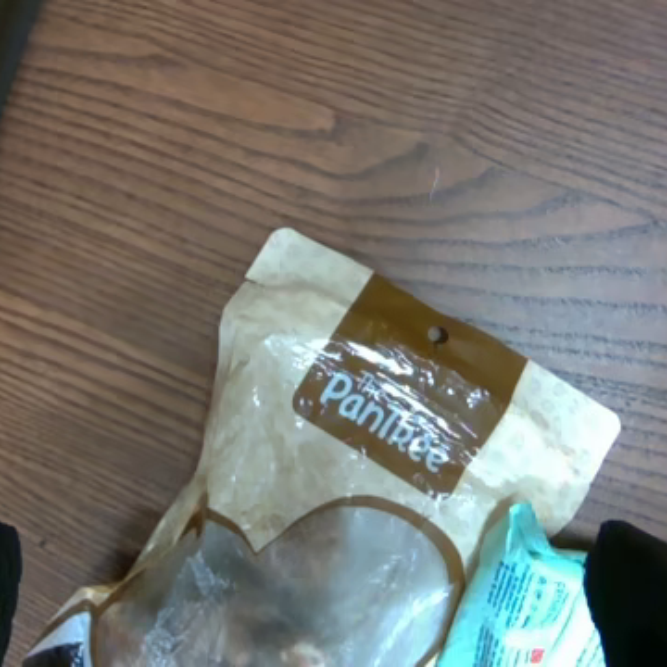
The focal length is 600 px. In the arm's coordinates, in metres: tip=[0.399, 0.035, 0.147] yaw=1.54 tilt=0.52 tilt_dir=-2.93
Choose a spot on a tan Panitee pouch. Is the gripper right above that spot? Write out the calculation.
Tan Panitee pouch: pixel (391, 427)
Going straight down, the gripper lands at: (339, 441)
Gap right in the picture ≈ 0.019 m
Gap up in the picture ≈ 0.006 m
Picture right, in the arm's axes = (cos(yaw), sin(yaw)) = (cos(1.54), sin(1.54)) = (0.031, 1.000)
Picture up, in the arm's axes = (-sin(yaw), cos(yaw)) = (-1.000, 0.031)
Move = gap right · picture right + gap up · picture up = 0.019 · (0.031, 1.000) + 0.006 · (-1.000, 0.031) = (-0.005, 0.019) m
New position = tip + move = (0.399, 0.035) + (-0.005, 0.019) = (0.394, 0.054) m
Length of the move = √((-0.005)² + 0.019²) = 0.01965 m
Lined up (within 0.02 m)? 0.01965 < 0.02, so yes
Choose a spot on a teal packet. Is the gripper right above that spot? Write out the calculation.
Teal packet: pixel (523, 623)
Going straight down, the gripper lands at: (339, 441)
Gap right in the picture ≈ 0.064 m
Gap up in the picture ≈ -0.059 m
Picture right, in the arm's axes = (cos(yaw), sin(yaw)) = (cos(1.54), sin(1.54)) = (0.031, 1.000)
Picture up, in the arm's axes = (-sin(yaw), cos(yaw)) = (-1.000, 0.031)
Move = gap right · picture right + gap up · picture up = 0.064 · (0.031, 1.000) + (-0.059) · (-1.000, 0.031) = (0.061, 0.062) m
New position = tip + move = (0.399, 0.035) + (0.061, 0.062) = (0.460, 0.097) m
Length of the move = √(0.061² + 0.062²) = 0.087 m
Lined up (within 0.02 m)? 0.087 ≥ 0.02, so no
